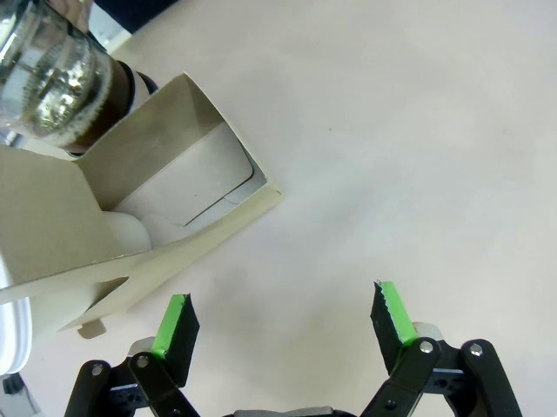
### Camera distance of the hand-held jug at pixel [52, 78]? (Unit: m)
0.151 meters

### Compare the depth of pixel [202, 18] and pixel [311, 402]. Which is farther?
pixel [202, 18]

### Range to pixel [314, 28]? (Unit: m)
0.251 meters

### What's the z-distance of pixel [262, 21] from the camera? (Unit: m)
0.259 meters

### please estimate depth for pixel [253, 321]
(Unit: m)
0.242 meters

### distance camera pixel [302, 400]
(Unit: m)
0.230 meters

